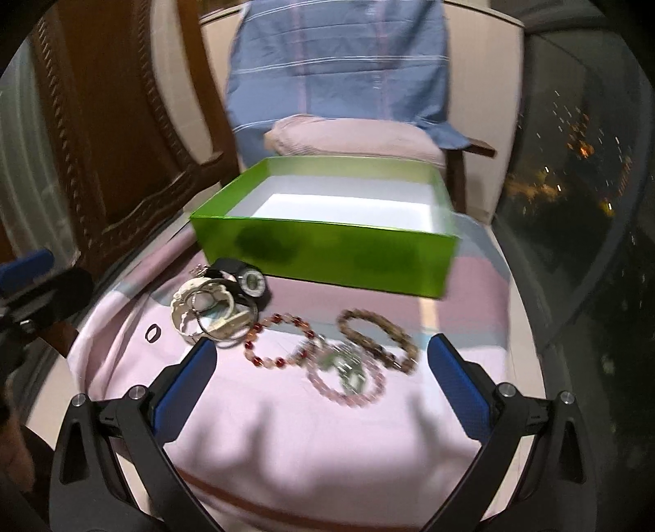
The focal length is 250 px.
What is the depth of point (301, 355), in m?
0.19
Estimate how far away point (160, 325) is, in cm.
21.9
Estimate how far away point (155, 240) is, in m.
0.28
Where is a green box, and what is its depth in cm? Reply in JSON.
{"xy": [403, 192], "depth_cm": 36.6}
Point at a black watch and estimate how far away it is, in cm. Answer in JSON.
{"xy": [251, 281], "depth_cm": 22.1}
